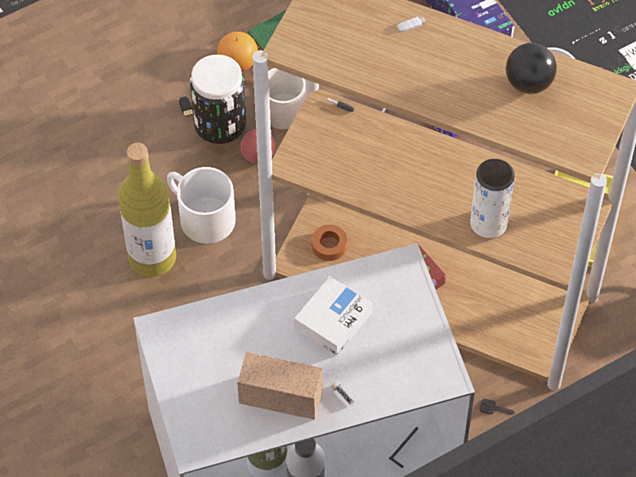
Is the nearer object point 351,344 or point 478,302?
point 351,344

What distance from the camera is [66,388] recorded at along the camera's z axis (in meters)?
3.062

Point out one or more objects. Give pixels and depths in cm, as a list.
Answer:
- jar (218, 99): 318.5 cm
- box (280, 385): 266.6 cm

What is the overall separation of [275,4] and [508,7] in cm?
111.7

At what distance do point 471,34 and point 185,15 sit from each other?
864 mm

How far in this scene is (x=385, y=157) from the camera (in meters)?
2.924

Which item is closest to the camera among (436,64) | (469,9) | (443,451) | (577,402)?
(577,402)

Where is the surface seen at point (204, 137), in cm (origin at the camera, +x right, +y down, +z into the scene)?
(-18.5, -16.4, 328.3)

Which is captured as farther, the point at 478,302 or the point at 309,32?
the point at 478,302

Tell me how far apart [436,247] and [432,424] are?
30.6 cm

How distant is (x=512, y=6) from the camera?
443.7cm

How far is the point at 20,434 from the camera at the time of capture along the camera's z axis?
3.022 meters

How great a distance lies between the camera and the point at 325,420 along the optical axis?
271.1 cm

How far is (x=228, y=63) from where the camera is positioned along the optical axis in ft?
10.509

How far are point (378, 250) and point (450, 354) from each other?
44.0 centimetres

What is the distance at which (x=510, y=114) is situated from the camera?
262.0 cm

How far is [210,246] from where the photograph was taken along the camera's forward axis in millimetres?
3191

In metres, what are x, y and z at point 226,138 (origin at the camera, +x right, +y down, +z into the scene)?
(-0.149, -0.163, 3.275)
